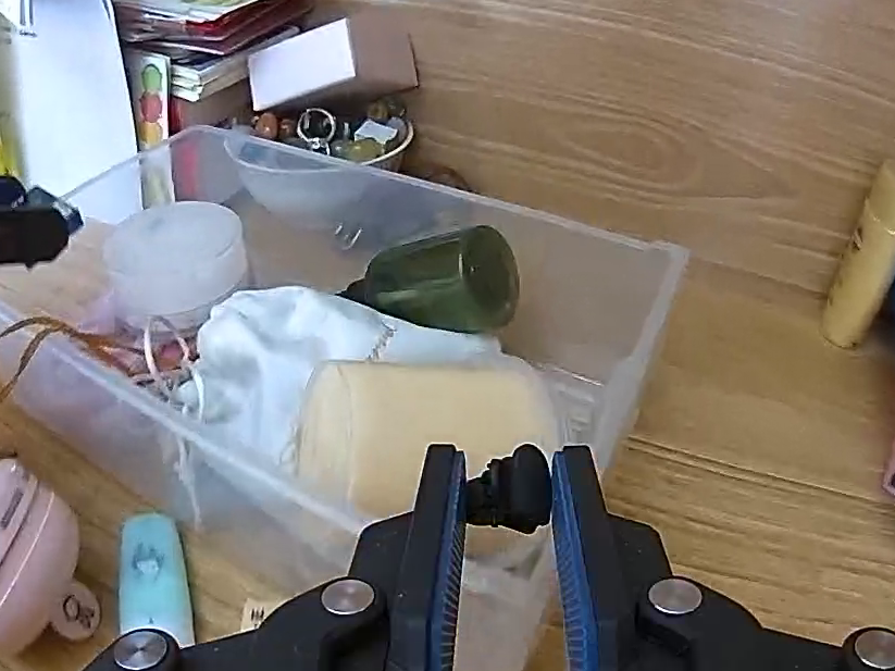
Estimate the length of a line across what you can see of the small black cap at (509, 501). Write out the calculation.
Real size ≈ 1.4 cm
Edge pixels: (509, 456), (509, 530)
Size in the image = 530 − 456 = 74 px
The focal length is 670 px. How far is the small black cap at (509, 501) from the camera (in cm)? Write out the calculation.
Distance = focal length × real size / size in the image = 670 × 1.4 / 74 = 12.7 cm
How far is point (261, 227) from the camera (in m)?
0.355
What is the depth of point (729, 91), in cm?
33.9
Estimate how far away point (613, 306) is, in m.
0.275
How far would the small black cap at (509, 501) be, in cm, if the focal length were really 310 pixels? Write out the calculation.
Distance = focal length × real size / size in the image = 310 × 1.4 / 74 = 5.9 cm
